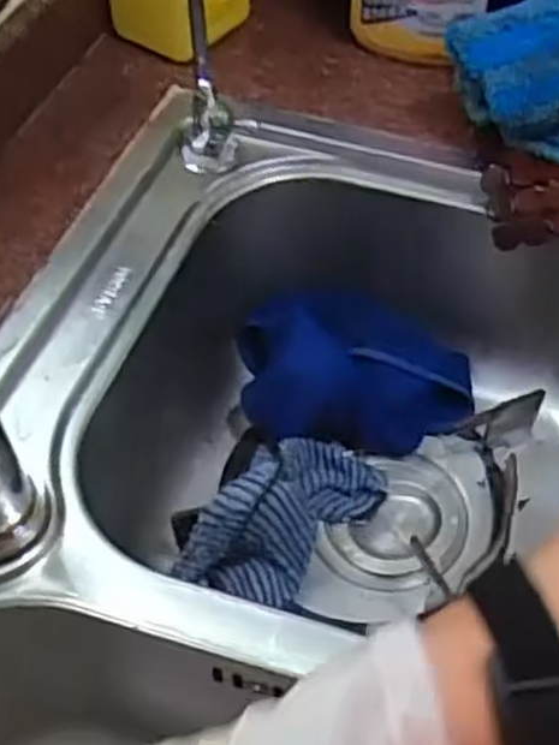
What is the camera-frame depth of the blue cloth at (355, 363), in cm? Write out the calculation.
Opposite edges: (238, 351), (471, 387)
Physical size across the view ≈ 17.0 cm
Apparent size = √((471 − 238)² + (387 − 351)²) = 236 px
Focal length ≈ 930 px
Depth = focal length × physical size ÷ apparent size = 930 × 17.0 ÷ 236 = 67.0 cm
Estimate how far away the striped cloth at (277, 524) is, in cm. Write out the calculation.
Opposite edges: (337, 444), (218, 591)
Physical size across the view ≈ 12.3 cm
Apparent size = √((337 − 218)² + (591 − 444)²) = 189 px
Depth = focal length × physical size ÷ apparent size = 930 × 12.3 ÷ 189 = 60.5 cm
